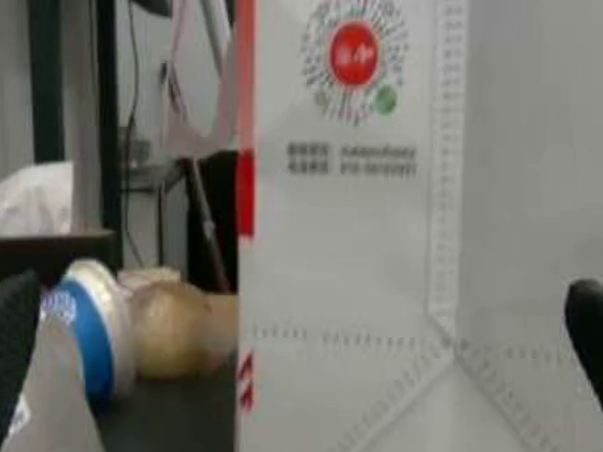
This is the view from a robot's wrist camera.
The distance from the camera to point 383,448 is 0.285 metres.
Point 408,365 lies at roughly 0.281 metres from the camera.
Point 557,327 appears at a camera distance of 0.264 metres.
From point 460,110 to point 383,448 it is 0.114 metres.
